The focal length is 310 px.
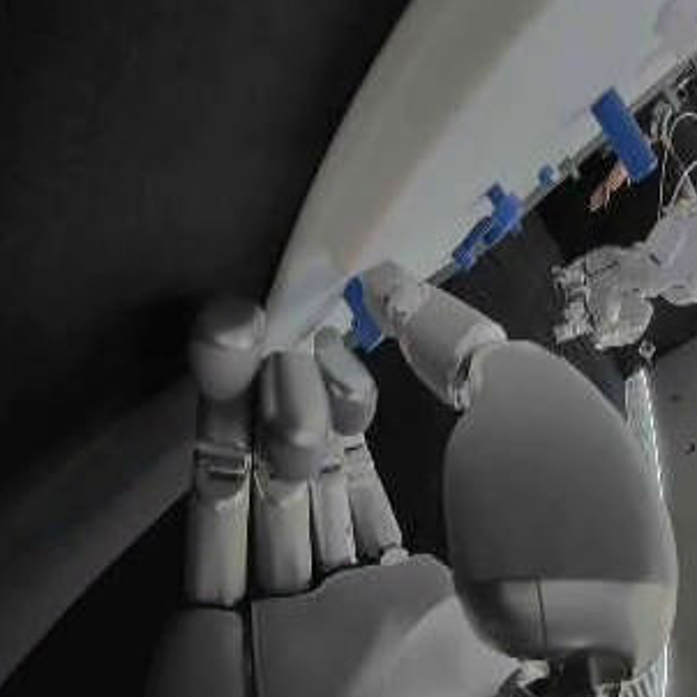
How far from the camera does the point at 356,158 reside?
0.204 feet

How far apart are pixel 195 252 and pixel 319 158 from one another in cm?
3.4

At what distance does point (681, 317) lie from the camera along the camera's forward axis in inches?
70.60

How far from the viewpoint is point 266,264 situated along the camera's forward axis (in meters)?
0.096

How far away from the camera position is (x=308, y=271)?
95 mm

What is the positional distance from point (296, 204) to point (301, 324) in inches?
2.60

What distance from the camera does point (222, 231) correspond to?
7.0cm

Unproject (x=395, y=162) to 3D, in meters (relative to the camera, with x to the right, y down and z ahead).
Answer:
(0.009, -0.031, 0.059)

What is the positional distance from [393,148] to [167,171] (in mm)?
42

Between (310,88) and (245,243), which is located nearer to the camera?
(310,88)

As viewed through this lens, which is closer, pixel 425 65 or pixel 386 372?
pixel 425 65

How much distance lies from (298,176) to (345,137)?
0.052ft

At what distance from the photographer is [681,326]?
183.9 cm

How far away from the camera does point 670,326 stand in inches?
75.34

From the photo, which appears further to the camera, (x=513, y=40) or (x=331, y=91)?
(x=331, y=91)

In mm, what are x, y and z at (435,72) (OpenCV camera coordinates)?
(13, -39, 46)

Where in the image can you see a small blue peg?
(361, 312)

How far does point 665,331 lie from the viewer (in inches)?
77.08
